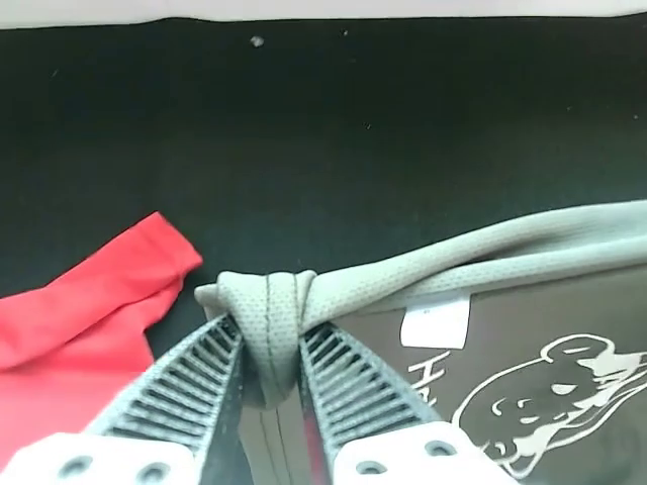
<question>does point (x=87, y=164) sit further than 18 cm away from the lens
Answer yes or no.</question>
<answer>yes</answer>
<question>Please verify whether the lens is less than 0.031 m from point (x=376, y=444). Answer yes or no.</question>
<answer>no</answer>
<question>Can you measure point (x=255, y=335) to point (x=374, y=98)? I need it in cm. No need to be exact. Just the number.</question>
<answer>30</answer>
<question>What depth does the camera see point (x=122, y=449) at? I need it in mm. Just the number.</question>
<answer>71</answer>
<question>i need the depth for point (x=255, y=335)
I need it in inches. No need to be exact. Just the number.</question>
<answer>4</answer>
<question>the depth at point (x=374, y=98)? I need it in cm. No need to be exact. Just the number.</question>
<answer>37</answer>
